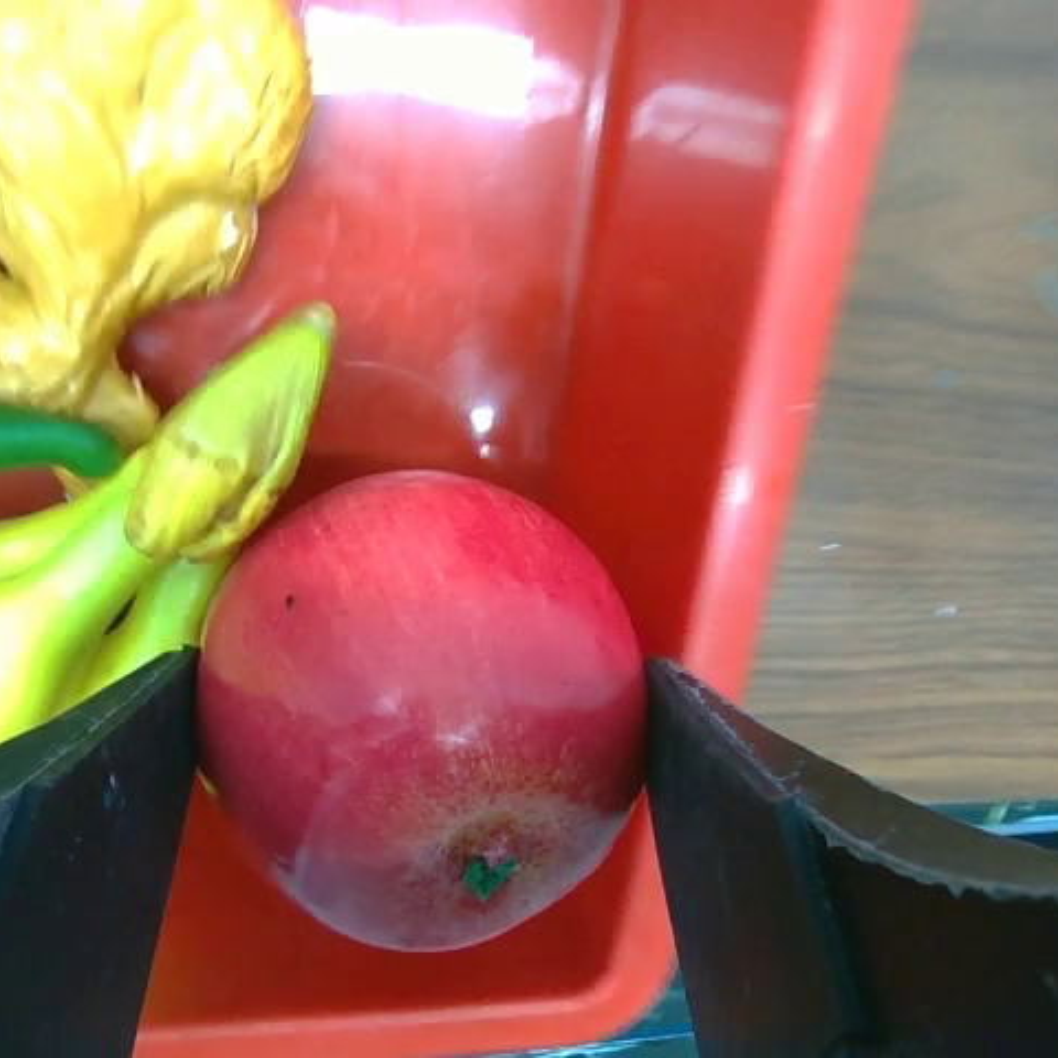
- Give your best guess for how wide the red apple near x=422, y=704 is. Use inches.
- About 2.6 in
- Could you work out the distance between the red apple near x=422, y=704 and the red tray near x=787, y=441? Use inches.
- About 2.8 in
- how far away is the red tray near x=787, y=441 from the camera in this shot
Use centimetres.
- About 13.6 cm
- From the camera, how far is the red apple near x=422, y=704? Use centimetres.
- About 11.4 cm
